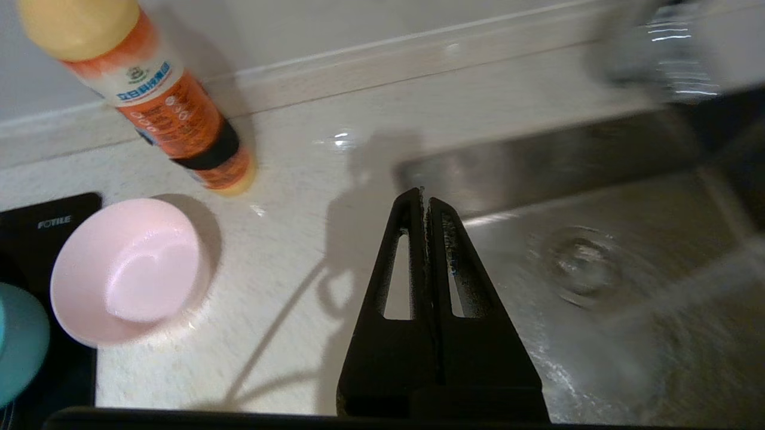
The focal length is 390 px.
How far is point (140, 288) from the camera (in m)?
0.355
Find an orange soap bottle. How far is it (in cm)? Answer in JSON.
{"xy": [97, 33], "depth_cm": 20.1}
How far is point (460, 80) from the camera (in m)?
0.435
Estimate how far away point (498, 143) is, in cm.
40.6
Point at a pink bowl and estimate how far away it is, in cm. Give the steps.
Position in the image: (131, 269)
Edge pixels: (92, 215), (156, 328)
Span in the image = √((156 − 92)² + (328 − 215)²) = 130 px
Physical span ≈ 11.2 cm
Distance from the camera = focal length × physical span ÷ span in the image = 390 × 11.2 ÷ 130 = 33.6 cm
